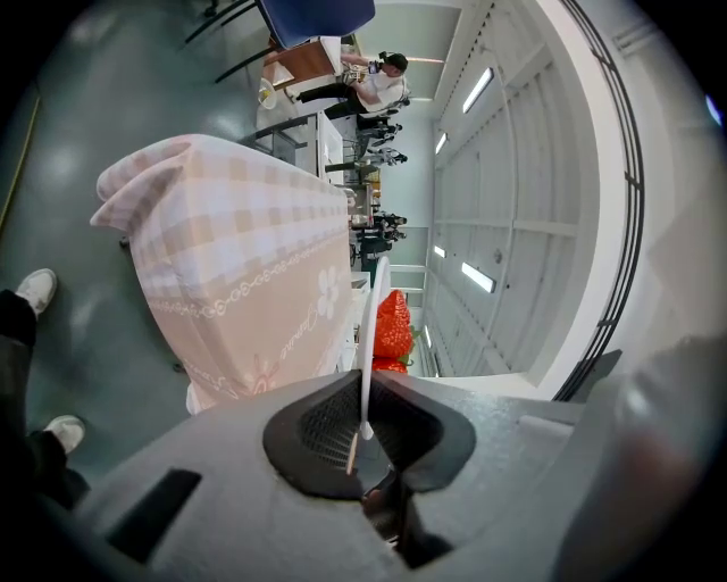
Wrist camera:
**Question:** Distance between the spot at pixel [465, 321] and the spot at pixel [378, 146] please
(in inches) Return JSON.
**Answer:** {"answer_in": 209.7}

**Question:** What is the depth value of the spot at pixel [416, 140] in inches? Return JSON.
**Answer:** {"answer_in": 169.4}

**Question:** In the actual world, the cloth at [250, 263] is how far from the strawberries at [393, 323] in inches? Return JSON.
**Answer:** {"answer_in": 8.8}

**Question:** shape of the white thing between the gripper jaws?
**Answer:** thin and flat, seen edge-on

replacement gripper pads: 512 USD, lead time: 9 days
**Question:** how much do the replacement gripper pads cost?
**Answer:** The replacement gripper pads cost 512 USD.

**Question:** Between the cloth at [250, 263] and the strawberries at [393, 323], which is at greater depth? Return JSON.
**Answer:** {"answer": "cloth"}

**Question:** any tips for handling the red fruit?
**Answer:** grip gently, it could bruise

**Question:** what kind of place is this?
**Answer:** large indoor workshop or lab

